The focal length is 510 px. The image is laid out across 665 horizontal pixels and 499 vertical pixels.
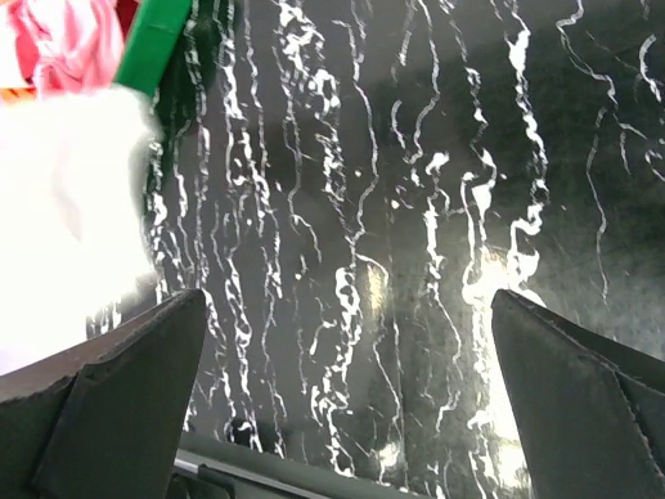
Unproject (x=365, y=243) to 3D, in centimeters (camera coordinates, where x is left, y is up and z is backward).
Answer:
(-3.1, 0.5, -45.9)

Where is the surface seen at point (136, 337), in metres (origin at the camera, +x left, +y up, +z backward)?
(0.041, -0.019, -0.108)

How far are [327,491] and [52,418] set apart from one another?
495 millimetres

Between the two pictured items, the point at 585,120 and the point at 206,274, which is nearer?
the point at 585,120

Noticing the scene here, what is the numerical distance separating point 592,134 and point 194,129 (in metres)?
0.443

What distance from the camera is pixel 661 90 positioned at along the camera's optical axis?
1.002ft

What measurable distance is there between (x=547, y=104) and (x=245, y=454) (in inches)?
19.29

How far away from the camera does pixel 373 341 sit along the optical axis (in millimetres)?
461

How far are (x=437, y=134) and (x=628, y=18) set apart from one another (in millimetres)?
152

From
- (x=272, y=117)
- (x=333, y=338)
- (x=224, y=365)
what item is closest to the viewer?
(x=333, y=338)

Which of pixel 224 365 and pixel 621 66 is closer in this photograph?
pixel 621 66

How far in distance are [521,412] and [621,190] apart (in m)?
0.257

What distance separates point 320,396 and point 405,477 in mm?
111

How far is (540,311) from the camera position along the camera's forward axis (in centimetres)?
12.3

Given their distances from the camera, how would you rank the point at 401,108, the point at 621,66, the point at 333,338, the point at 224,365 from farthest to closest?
the point at 224,365 > the point at 333,338 > the point at 401,108 > the point at 621,66

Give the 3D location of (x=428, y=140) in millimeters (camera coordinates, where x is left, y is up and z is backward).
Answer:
(-80, 90, -412)

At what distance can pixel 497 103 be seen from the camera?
1.224 ft

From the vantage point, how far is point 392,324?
0.447 metres

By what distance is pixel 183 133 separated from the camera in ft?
2.041

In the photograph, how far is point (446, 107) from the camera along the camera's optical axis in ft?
1.311

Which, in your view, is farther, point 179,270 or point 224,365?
point 179,270

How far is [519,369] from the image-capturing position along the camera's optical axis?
5.01 inches

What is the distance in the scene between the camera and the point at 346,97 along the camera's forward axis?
0.461 meters
